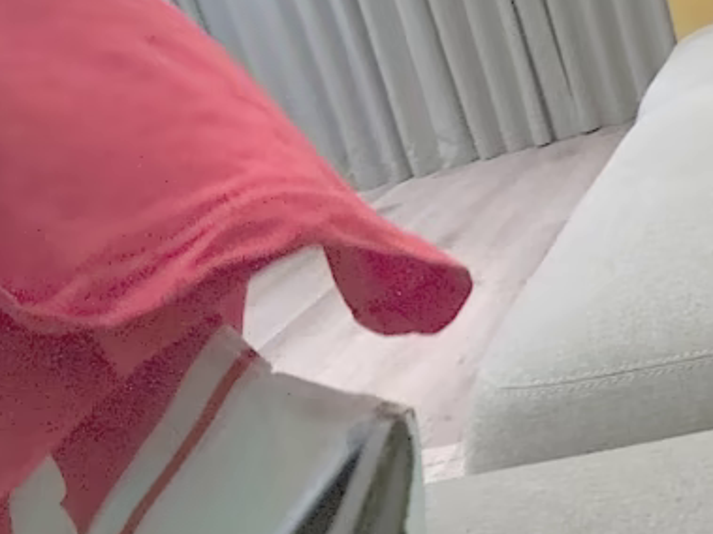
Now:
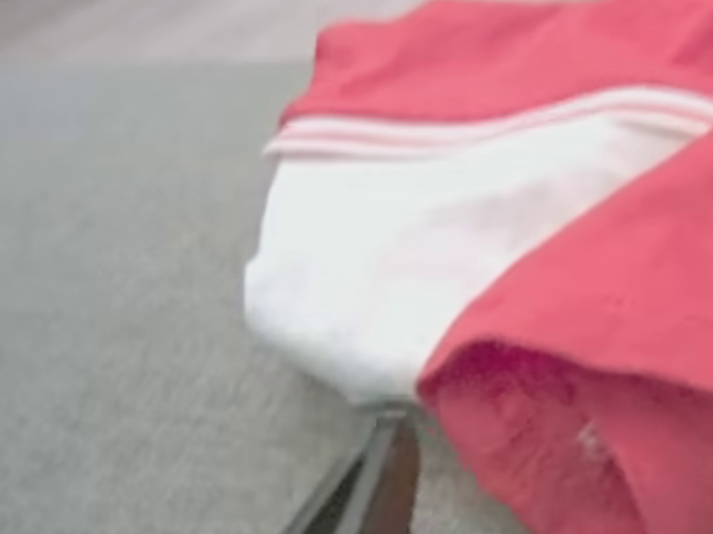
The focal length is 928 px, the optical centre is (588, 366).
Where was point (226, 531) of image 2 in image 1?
out of view
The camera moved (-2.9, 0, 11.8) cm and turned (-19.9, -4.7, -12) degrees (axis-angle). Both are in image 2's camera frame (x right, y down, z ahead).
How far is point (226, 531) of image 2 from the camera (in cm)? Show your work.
Match in image 1: out of view, so can't triangulate
Depth ≈ 15.8 cm
